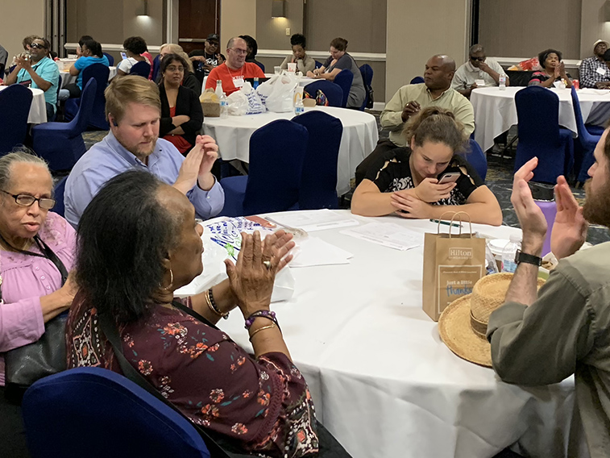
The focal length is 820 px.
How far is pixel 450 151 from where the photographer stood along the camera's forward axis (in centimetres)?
312

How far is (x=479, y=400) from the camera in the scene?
1725 millimetres

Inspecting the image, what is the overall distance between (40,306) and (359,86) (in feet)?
28.1

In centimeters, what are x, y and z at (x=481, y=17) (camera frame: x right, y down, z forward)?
(282, -340, 1348)

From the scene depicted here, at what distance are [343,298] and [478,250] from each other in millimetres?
391

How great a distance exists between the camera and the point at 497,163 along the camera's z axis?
28.9 feet

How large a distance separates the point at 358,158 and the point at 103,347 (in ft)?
16.3

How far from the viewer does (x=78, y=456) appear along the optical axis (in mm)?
1228

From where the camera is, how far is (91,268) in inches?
58.6

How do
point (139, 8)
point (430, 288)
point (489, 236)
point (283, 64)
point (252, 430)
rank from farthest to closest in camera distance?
point (139, 8)
point (283, 64)
point (489, 236)
point (430, 288)
point (252, 430)

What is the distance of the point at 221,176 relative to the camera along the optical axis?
244 inches

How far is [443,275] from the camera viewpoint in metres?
2.03

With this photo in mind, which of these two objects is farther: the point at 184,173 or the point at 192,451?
the point at 184,173

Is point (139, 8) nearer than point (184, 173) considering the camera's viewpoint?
No

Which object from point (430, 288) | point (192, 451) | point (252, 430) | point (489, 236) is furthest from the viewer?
point (489, 236)

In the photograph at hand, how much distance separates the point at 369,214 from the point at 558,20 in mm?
10784

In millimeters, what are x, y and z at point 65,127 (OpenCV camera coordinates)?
(-2213, -937, 7487)

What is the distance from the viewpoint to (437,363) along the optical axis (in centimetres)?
181

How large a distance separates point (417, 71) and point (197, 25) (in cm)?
558

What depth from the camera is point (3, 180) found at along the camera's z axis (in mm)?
2289

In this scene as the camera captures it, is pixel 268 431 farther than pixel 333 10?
No

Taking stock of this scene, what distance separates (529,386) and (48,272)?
1.29 meters

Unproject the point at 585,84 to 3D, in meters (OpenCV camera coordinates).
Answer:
(3.50, -1.81, 10.60)
